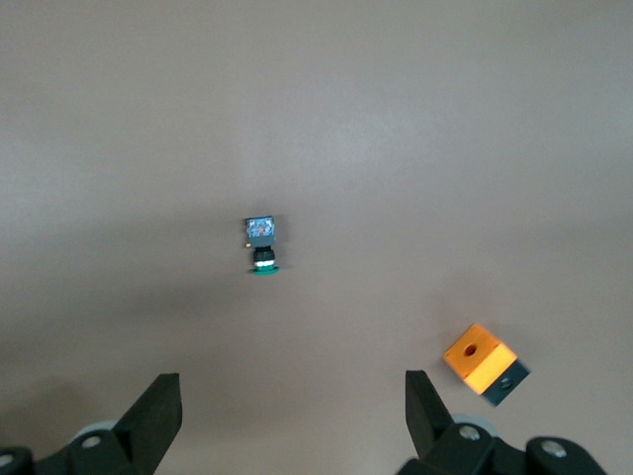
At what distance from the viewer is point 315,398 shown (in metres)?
0.58

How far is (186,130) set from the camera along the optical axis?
0.51 meters

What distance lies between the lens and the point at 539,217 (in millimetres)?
566

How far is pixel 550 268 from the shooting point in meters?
0.58

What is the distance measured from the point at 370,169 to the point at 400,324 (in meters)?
0.23

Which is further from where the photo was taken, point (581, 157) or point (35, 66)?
point (581, 157)

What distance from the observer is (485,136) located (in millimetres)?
539

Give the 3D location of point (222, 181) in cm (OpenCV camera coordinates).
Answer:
(-13.1, -7.8, 52.0)

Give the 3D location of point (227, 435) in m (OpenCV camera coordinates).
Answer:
(-0.139, 0.301, 0.582)

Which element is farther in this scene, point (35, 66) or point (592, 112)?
point (592, 112)

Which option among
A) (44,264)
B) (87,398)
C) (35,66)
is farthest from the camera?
(87,398)

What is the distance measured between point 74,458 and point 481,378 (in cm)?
52.5

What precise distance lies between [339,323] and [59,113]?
47.1 cm

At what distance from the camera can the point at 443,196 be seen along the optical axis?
1.801 feet

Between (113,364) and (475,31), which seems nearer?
(475,31)

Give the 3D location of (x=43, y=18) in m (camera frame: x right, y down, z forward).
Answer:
(-0.340, -0.272, 0.469)

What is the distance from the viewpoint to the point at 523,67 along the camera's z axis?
52.8 cm

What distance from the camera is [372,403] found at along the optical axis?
0.59 m

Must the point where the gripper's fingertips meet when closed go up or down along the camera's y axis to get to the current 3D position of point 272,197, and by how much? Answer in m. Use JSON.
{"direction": "up", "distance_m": 0.117}

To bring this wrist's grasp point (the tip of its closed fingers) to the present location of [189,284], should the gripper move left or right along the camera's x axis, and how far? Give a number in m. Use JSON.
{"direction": "left", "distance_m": 0.172}

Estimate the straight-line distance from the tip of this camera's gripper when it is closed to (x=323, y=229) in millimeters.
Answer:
386

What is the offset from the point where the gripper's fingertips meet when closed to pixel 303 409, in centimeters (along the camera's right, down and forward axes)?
(-1.3, 20.2, 42.2)

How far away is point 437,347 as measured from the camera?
0.59 meters

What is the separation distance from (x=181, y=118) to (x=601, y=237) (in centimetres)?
63.9

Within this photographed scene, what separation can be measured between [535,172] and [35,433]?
32.42 inches

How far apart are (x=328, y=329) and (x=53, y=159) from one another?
1.439 ft

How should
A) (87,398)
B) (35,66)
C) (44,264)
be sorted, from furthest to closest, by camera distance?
1. (87,398)
2. (44,264)
3. (35,66)
